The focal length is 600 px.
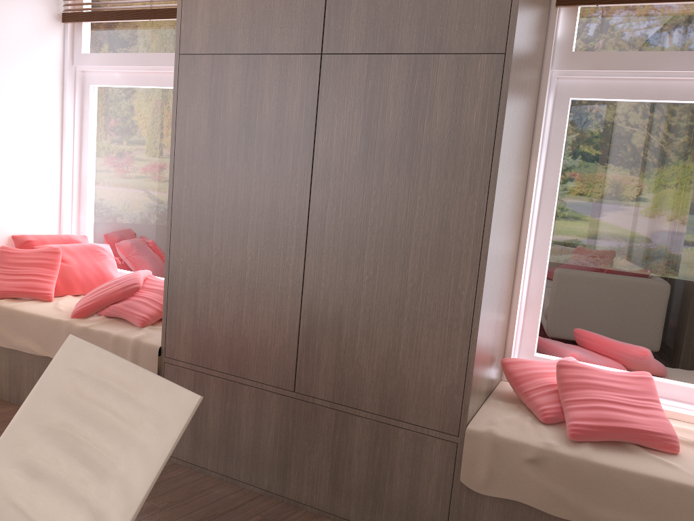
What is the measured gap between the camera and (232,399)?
256 cm

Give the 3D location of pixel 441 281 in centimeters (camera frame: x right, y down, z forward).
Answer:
(33, 8, 212)

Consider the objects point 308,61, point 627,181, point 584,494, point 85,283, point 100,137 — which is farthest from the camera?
point 100,137

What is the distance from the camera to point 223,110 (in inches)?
96.4

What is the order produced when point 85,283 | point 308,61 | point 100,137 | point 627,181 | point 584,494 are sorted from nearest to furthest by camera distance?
point 584,494
point 308,61
point 627,181
point 85,283
point 100,137

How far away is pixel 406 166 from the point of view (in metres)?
2.13

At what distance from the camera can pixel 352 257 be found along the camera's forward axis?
7.40 feet

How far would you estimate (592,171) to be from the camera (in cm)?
253

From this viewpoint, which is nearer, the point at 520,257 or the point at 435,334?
the point at 435,334

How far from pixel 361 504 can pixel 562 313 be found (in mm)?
1180

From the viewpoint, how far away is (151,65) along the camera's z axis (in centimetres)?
341

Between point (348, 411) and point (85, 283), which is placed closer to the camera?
point (348, 411)

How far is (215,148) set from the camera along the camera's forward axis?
8.15ft

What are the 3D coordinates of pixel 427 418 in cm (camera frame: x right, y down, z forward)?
(29, 58, 218)

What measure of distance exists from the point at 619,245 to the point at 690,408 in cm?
70

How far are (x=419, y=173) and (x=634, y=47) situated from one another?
106cm

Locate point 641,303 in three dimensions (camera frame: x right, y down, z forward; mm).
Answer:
(1224, 179, 2498)

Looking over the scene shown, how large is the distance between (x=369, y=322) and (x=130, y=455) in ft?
3.18

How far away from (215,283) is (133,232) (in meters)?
1.39

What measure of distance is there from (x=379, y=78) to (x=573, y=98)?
36.5 inches

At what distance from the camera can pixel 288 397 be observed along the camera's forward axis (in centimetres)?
244

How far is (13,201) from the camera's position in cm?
349
